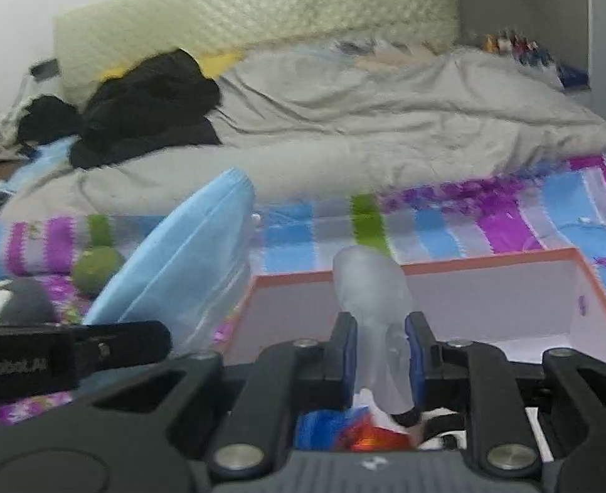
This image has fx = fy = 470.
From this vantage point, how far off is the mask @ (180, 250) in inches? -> 8 inches
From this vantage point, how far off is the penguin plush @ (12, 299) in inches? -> 23 inches
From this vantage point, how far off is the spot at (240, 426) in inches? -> 3 inches
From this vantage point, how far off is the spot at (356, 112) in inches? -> 40 inches
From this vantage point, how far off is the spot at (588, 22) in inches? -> 56 inches
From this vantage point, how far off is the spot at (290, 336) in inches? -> 20 inches
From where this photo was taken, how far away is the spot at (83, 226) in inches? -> 31 inches
